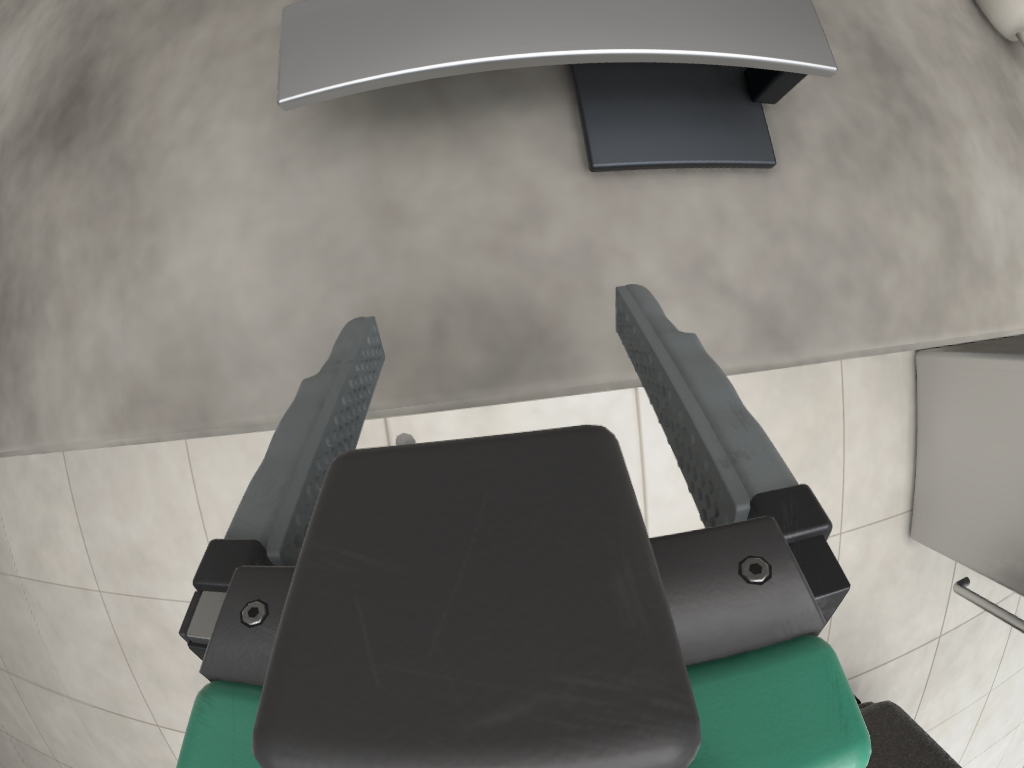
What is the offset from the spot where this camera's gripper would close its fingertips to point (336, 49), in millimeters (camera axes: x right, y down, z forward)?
(-58, -100, -23)

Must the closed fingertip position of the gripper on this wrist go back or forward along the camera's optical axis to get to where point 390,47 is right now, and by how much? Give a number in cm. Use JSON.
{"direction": "back", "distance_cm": 2.3}

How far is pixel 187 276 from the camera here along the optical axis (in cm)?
22.5

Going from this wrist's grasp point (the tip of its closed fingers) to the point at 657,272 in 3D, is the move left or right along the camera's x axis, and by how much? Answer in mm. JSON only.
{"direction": "right", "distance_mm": 74}

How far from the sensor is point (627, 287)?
158 mm

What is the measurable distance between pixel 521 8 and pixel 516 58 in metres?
0.023

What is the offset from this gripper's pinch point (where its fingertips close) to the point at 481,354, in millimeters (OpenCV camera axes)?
(-9, 8, 60)

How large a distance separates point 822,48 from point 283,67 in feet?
0.693

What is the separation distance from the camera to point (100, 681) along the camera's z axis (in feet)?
4.069

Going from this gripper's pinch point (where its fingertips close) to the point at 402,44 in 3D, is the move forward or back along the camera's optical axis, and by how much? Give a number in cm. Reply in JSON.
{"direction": "back", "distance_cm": 2.3}

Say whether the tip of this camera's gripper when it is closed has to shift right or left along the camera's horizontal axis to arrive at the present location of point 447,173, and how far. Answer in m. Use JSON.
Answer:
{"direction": "left", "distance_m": 0.026}

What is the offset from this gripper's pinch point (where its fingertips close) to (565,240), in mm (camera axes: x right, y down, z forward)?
(30, -45, 56)

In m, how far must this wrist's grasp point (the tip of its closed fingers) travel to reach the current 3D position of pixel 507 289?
0.062

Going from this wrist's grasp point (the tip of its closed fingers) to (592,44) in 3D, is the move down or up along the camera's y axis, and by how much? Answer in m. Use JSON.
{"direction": "up", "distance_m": 0.097}

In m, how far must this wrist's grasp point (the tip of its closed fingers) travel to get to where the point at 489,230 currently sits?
0.075

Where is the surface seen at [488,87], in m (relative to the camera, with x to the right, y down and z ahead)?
(-0.012, -0.148, 0.218)

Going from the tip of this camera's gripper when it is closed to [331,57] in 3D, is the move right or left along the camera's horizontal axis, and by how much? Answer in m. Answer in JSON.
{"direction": "left", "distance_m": 0.060}

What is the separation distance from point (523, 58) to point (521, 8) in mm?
23

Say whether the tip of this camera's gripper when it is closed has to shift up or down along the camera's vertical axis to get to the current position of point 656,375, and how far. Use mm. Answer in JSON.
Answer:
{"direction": "down", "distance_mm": 19}

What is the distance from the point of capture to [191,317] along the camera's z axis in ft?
0.743
